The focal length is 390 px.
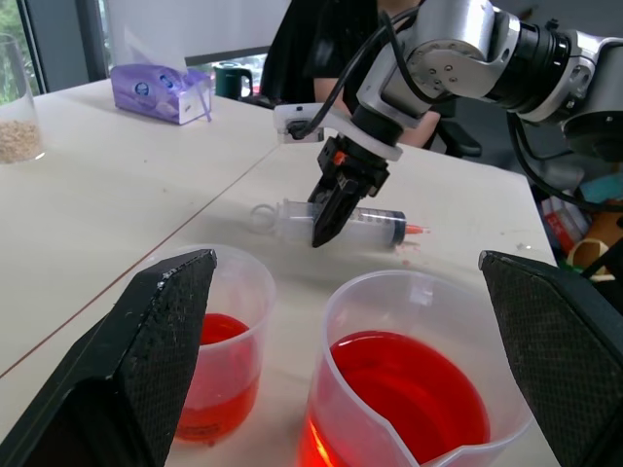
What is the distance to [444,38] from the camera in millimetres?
261

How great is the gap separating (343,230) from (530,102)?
0.18m

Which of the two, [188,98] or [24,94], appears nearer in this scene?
[24,94]

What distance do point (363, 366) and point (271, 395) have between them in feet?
0.23

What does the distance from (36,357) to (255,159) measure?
0.36 meters

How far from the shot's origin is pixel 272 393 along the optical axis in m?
0.25

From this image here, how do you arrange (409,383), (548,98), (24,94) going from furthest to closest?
1. (24,94)
2. (548,98)
3. (409,383)

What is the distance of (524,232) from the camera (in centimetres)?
48.2

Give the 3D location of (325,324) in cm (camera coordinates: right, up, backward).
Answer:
(0.6, -3.7, -16.2)

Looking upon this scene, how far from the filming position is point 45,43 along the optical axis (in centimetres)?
96.5

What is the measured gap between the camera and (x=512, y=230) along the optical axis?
18.96 inches

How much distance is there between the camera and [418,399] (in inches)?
8.29

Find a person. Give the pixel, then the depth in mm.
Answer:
[330, 39], 996 mm

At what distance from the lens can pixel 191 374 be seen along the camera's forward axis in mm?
83

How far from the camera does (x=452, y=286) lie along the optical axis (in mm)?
202

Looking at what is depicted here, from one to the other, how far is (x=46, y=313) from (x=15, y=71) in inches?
11.55

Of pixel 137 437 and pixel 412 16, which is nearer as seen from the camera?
pixel 137 437

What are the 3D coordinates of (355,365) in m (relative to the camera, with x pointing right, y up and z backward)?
(0.025, -0.072, -0.214)
